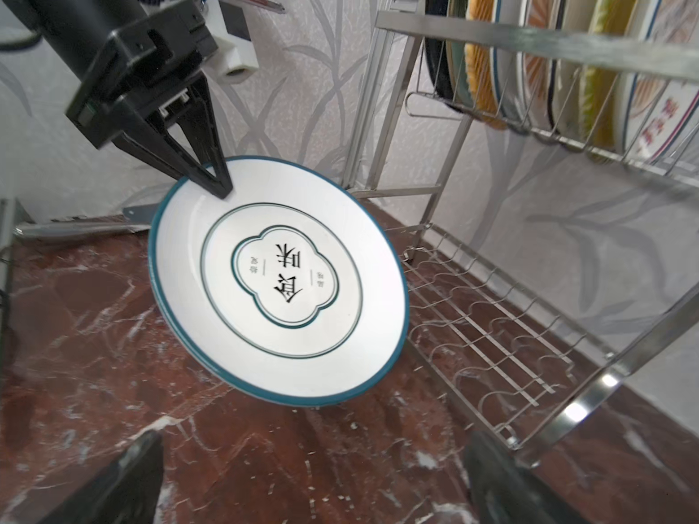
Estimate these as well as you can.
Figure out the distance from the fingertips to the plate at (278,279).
about 14.9 cm
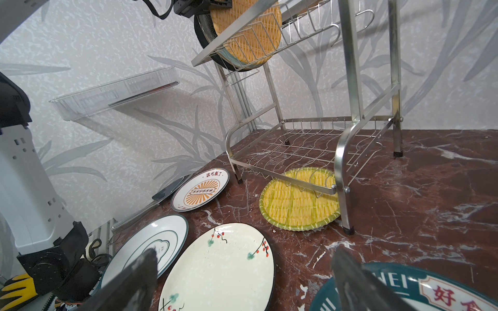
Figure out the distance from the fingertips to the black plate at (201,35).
about 40.6 cm
